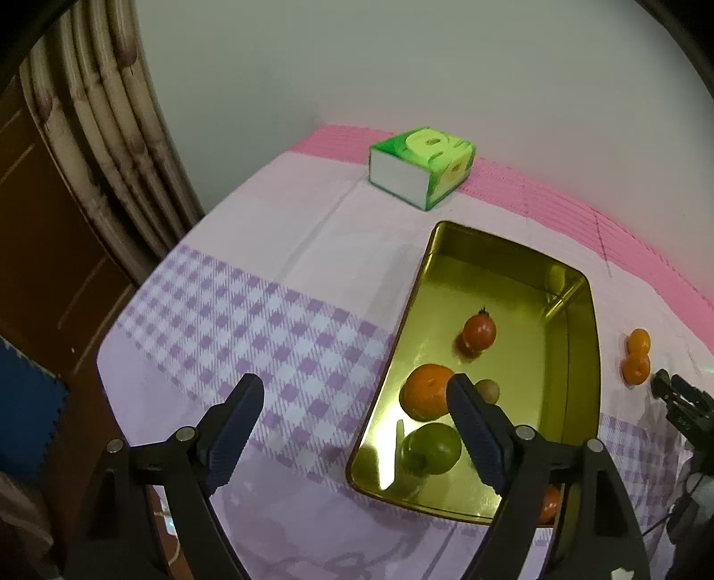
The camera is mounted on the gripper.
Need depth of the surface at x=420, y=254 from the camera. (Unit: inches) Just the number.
11.0
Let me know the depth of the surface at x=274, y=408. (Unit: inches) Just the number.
7.7
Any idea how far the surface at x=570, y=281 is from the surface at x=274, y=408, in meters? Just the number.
0.304
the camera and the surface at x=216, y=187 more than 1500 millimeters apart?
no
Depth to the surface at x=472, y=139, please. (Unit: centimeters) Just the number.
39.5
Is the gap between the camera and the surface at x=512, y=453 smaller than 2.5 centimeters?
no
